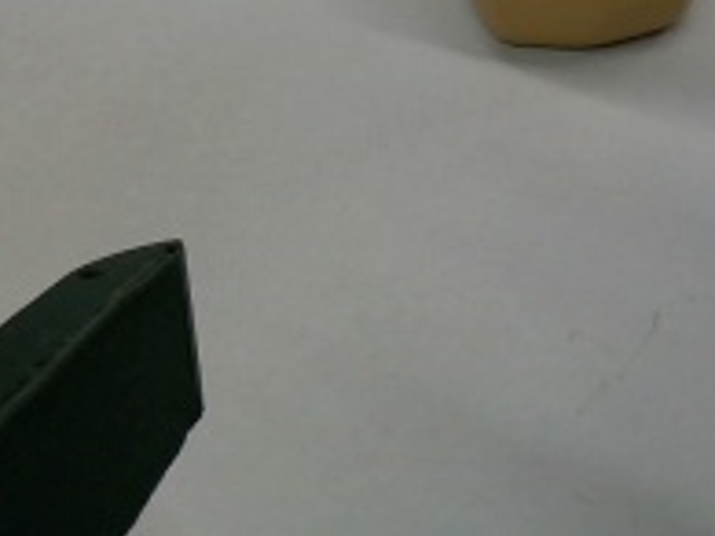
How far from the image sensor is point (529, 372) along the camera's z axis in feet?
0.50

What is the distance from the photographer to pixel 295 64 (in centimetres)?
22.2

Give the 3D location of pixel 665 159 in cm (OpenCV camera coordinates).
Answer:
(7.2, -2.5, 17.7)

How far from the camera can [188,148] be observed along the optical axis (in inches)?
8.20

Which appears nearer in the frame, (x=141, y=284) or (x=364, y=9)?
(x=141, y=284)

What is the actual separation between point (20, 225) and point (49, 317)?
13.4 cm

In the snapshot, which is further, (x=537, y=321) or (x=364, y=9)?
(x=364, y=9)

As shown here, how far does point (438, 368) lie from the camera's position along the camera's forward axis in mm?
156

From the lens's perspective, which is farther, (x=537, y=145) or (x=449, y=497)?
(x=537, y=145)

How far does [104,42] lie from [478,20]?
109mm

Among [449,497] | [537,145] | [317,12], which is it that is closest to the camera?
[449,497]

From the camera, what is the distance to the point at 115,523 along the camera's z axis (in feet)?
0.26

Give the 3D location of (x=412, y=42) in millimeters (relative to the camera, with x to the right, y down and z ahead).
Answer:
(16, -63, 220)

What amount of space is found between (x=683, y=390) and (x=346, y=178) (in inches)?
3.60

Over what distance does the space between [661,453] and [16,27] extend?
22.2cm

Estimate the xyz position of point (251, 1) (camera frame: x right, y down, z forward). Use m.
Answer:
(-0.031, -0.081, 0.244)

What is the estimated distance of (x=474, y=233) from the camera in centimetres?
17.4

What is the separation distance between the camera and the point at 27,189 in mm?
209

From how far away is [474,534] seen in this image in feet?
0.44

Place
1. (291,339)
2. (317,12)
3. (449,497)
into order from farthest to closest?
1. (317,12)
2. (291,339)
3. (449,497)

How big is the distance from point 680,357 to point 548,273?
32 millimetres

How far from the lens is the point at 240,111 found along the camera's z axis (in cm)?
21.4

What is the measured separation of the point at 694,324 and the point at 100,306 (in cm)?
11.5
